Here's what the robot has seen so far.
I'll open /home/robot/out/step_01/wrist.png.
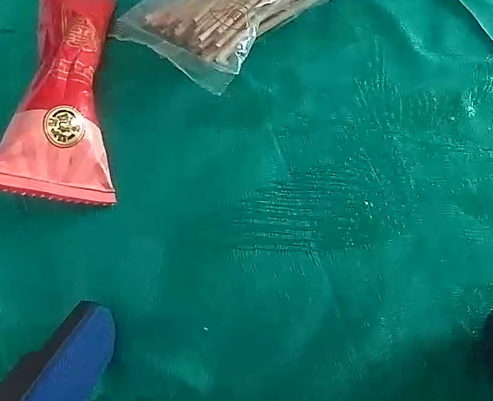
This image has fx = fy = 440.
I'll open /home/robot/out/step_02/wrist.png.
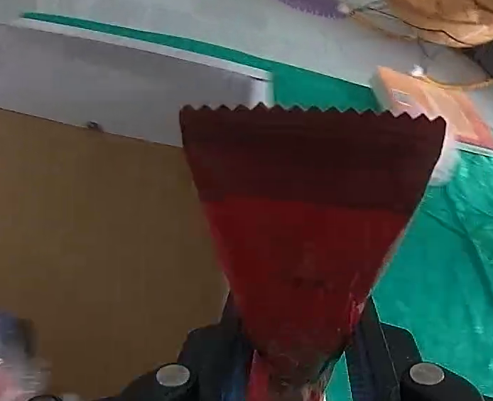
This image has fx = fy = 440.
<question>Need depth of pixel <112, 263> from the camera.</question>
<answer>approximately 12 in</answer>
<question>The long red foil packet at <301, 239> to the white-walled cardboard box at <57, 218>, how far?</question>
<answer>approximately 11 in</answer>
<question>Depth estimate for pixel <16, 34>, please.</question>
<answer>approximately 13 in</answer>
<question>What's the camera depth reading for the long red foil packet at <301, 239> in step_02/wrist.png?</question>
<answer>approximately 3 in</answer>
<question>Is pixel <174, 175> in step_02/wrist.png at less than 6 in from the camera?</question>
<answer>nope</answer>
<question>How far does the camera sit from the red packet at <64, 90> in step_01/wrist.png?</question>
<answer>approximately 5 in</answer>
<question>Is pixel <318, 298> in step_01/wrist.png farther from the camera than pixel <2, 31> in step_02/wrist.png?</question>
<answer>nope</answer>
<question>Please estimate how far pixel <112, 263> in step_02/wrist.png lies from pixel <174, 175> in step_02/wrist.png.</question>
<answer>approximately 4 in</answer>
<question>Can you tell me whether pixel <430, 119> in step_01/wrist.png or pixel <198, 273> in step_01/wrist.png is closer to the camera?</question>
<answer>pixel <198, 273> in step_01/wrist.png</answer>
